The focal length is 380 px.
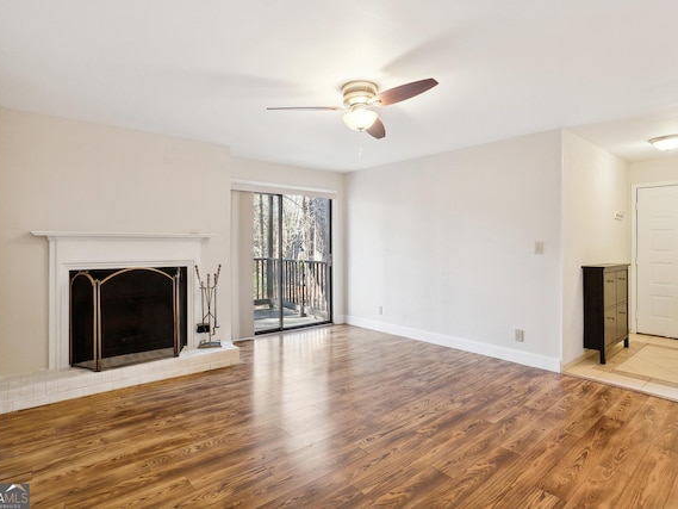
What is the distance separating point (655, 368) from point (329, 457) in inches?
146

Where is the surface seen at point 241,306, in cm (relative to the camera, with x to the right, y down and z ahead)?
(-135, 72, 519)

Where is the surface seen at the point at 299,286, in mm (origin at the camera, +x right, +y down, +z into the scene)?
(-642, 522, 6118)

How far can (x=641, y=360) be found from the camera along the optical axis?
13.8ft

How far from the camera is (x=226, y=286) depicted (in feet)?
14.7

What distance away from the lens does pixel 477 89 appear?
9.34 feet

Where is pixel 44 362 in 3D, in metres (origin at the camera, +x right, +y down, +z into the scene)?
(-2.62, 0.96, 3.32)

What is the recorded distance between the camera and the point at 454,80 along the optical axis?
2684mm

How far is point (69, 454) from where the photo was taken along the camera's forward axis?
2.30m

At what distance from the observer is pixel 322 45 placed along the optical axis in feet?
7.28

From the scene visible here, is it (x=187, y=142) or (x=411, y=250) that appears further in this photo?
(x=411, y=250)

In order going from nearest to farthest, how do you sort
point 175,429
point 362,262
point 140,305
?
point 175,429 → point 140,305 → point 362,262

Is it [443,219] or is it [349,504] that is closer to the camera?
[349,504]

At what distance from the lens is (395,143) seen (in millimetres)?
4391

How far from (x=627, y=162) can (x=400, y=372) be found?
14.8 ft

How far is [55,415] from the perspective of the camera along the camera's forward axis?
9.32 ft

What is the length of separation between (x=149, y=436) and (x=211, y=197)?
2.63 m

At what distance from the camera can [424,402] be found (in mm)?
3104

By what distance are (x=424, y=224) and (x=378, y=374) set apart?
7.18 feet

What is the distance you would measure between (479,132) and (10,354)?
4.83 m

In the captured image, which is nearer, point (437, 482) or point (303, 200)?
point (437, 482)

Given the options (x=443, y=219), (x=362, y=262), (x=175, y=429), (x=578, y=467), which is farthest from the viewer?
(x=362, y=262)

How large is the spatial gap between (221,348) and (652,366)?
456 centimetres
